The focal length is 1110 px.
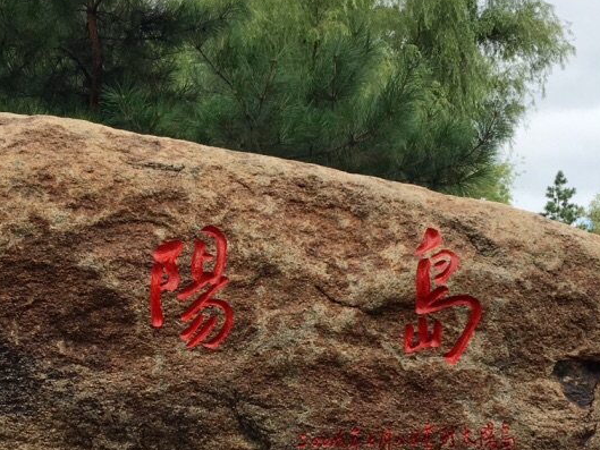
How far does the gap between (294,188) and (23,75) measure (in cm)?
464

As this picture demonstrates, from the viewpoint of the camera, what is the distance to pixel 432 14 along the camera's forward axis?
16539mm

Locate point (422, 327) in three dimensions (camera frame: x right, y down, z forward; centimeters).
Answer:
(50, 42, 454)

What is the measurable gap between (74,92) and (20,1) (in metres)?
0.86

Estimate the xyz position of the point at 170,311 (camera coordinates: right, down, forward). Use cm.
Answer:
(-50, 33, 428)

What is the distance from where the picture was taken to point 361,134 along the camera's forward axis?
338 inches

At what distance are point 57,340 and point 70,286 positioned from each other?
22 cm

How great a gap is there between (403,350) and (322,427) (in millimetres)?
470

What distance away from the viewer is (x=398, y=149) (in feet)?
28.5

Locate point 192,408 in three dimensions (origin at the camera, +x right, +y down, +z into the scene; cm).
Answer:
(-41, 70, 420)

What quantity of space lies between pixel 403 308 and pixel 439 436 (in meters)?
0.53

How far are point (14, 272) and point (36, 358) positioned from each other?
0.35 m

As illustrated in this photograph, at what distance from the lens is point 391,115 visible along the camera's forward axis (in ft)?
28.1

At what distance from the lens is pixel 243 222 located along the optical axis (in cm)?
448

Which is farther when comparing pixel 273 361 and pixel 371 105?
pixel 371 105

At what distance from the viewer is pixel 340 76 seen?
870cm

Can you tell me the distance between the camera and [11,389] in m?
4.11

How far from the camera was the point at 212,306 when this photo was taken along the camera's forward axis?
170 inches

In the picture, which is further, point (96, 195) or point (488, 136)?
point (488, 136)

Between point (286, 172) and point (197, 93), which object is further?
point (197, 93)

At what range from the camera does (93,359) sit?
4.18 metres
